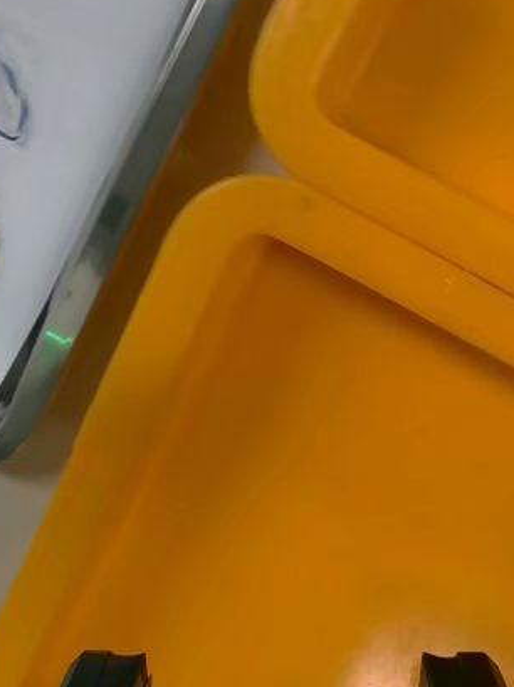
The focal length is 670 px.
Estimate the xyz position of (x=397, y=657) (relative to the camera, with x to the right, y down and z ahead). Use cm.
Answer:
(5.7, 12.7, 26.4)

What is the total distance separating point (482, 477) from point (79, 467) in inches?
5.66

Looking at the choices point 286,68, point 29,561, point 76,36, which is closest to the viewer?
point 286,68

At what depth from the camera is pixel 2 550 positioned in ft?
0.92

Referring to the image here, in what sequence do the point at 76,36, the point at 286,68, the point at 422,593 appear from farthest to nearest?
the point at 422,593
the point at 76,36
the point at 286,68

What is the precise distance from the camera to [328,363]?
240 mm

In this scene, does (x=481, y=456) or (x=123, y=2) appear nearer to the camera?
(x=123, y=2)

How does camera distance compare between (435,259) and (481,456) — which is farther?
(481,456)

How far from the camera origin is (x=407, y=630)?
260mm

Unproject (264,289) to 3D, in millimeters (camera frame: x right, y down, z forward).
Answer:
(3, -19, 237)

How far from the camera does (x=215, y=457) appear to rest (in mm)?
254

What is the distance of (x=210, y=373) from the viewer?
0.808ft

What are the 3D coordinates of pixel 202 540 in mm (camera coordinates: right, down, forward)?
(-21, 78, 263)

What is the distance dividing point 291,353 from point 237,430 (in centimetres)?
3.7

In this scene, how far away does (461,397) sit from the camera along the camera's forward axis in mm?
236

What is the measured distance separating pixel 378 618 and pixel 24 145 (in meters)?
0.22

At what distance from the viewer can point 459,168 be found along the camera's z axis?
21.6 centimetres

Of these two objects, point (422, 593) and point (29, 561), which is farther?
point (422, 593)

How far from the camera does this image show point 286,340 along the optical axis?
24.0 centimetres

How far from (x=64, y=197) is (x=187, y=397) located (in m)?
0.08

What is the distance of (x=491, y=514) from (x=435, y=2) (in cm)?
17.9

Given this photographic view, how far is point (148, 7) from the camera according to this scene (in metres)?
0.22

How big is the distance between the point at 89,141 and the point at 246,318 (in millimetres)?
81
